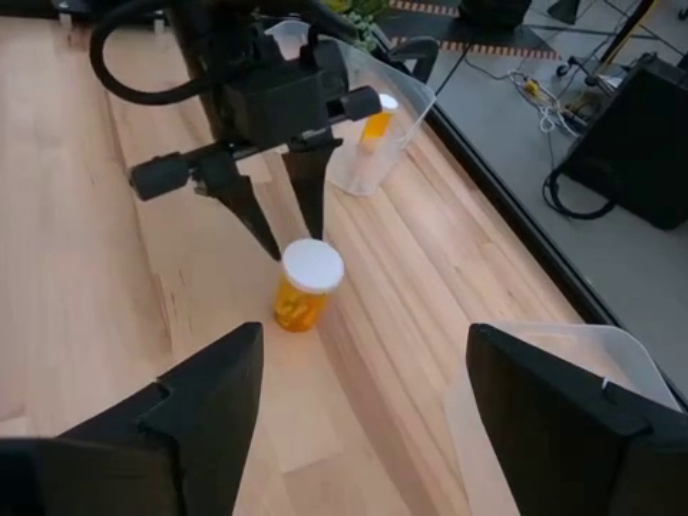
The 3D distance between the spot at (503, 50) and the spot at (268, 70) comes to 329.6 centimetres.
Relative to the camera, the spot at (79, 373) sits at a depth of 30.0 centimetres.
The camera's distance to the spot at (23, 278) is greater than its distance to the spot at (268, 70) by 5.6 centimetres.
Measured from the camera, the farther of the spot at (496, 397) and the spot at (199, 132) is the spot at (199, 132).
The spot at (503, 50) sits 311.3 centimetres from the camera.
Straight-line distance, the spot at (43, 310) to the spot at (496, 397): 33.3 centimetres.
In this image, the depth of the spot at (43, 310) is roughly 32.0 centimetres.
As the crow flies, the spot at (23, 278) to the spot at (79, 373) is 9.1 centimetres.
